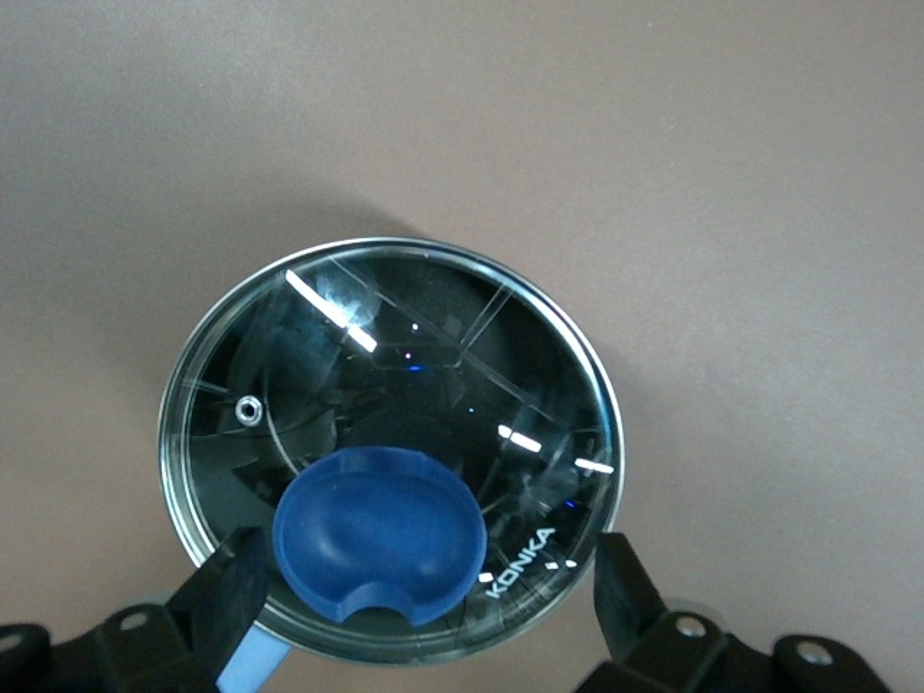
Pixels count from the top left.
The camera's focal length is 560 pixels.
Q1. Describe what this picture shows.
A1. A round transparent lid with a metal rim, a blue knob and the word KONKA sits on a plain beige-grey surface, with two black gripper fingers reaching in from the bottom.

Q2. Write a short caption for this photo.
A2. Glass lid with blue knob between gripper fingers

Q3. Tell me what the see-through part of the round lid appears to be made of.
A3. It appears to be made of clear glass.

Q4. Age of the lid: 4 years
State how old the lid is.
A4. The lid is 4 years old.

Q5. Which direction, left or right, aligns the end effector with the blue knob near <378, 536>?
A5. left

